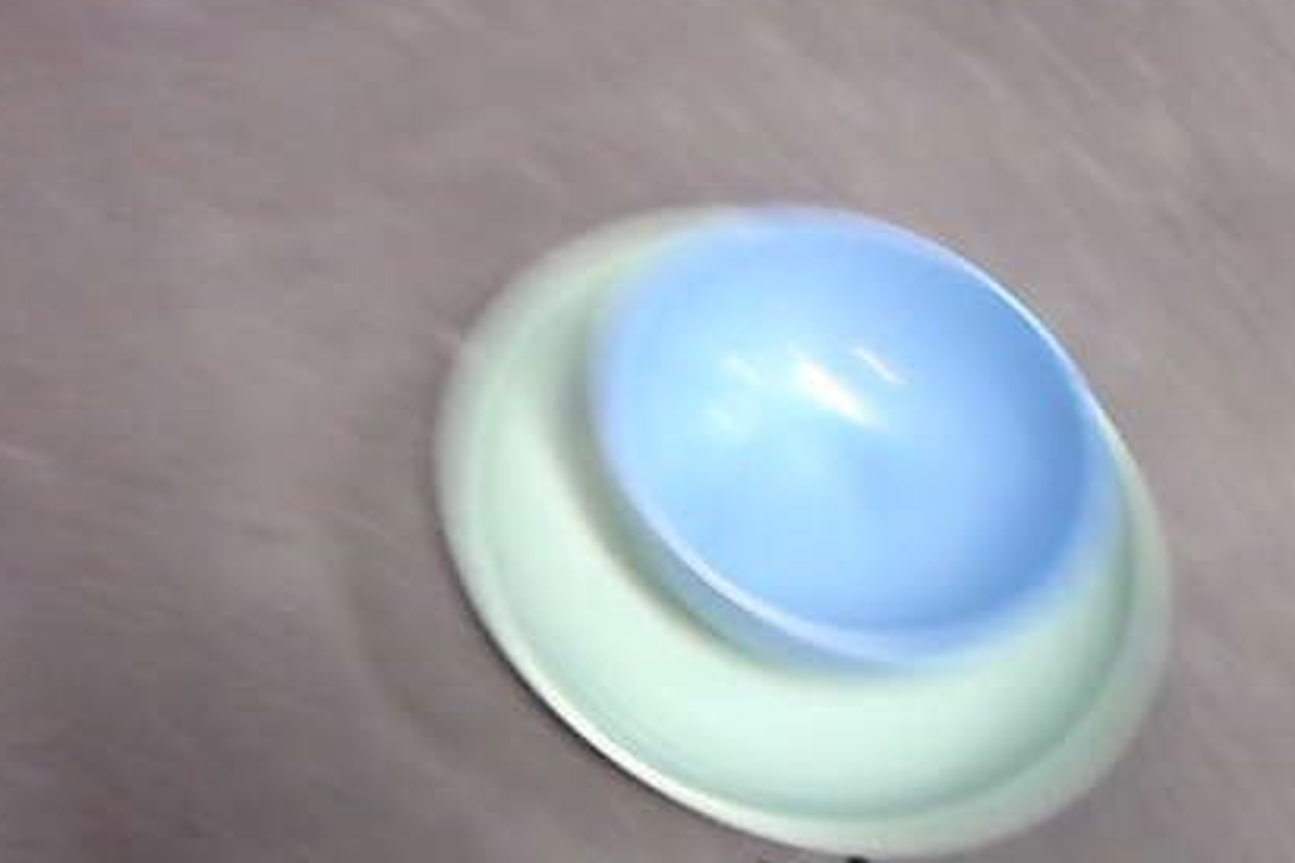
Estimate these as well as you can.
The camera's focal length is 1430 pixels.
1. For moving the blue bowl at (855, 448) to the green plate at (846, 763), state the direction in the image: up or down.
Down
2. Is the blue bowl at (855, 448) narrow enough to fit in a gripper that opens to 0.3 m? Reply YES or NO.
YES
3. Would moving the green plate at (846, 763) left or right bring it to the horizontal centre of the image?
Left
